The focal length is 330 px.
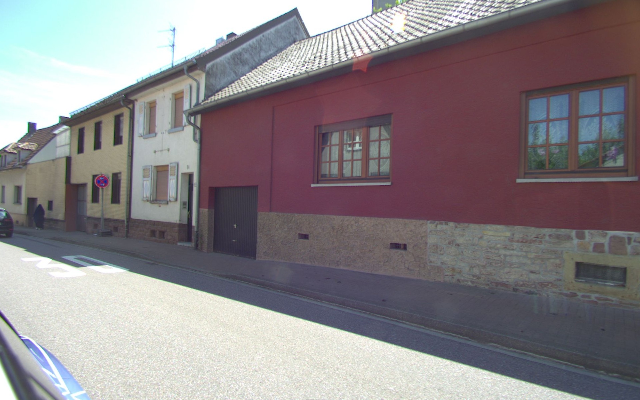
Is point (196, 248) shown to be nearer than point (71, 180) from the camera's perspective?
Yes

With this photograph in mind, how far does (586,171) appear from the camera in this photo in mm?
5083

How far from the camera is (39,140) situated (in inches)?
1153

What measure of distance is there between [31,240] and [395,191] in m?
18.4

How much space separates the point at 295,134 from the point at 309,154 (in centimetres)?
78

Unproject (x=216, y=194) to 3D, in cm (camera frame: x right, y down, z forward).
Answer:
(-330, -14, 1119)

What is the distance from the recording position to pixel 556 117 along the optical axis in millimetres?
5391

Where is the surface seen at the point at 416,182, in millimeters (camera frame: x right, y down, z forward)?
(2050, -315, 6740)

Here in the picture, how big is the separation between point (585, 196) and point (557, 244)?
2.64 feet

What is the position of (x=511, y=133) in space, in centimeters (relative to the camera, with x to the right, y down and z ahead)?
(335, -109, 566)

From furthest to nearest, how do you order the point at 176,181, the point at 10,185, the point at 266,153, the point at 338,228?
the point at 10,185, the point at 176,181, the point at 266,153, the point at 338,228

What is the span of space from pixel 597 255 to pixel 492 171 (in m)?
1.89

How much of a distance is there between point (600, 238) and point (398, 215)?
3213mm

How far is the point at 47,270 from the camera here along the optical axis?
26.5 feet

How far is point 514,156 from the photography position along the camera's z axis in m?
5.64

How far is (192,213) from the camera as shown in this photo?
12681mm

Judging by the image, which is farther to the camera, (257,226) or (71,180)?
(71,180)

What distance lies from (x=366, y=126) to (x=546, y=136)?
3.42 metres

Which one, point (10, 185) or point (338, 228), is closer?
point (338, 228)

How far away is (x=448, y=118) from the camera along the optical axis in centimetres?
633

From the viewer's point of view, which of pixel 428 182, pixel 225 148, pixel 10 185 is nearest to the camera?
pixel 428 182

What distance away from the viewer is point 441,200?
6.39m

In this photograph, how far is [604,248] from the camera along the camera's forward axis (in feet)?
15.9
